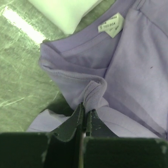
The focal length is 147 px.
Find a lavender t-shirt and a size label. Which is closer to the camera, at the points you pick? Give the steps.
Lavender t-shirt: at (150, 74), depth ≈ 21.0 cm
Size label: at (110, 25), depth ≈ 17.0 cm
Comparison: 17.0 < 21.0
Closer: size label
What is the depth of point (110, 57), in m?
0.194
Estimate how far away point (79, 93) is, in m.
0.200
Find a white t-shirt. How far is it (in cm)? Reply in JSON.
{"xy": [64, 11], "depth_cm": 13.5}
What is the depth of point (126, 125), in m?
0.226
